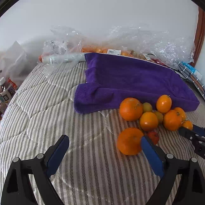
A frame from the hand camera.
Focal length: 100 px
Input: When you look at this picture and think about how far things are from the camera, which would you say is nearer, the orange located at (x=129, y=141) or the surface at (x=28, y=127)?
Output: The orange located at (x=129, y=141) is closer to the camera.
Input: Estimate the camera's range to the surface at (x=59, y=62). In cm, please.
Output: Somewhere near 24.3 centimeters.
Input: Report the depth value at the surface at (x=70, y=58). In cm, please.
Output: Roughly 26.8 centimeters.
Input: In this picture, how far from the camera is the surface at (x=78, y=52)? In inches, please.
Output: Roughly 10.1 inches from the viewpoint.
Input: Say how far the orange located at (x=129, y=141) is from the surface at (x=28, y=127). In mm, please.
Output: I'd say 173 millimeters.
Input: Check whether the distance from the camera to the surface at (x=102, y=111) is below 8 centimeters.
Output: no
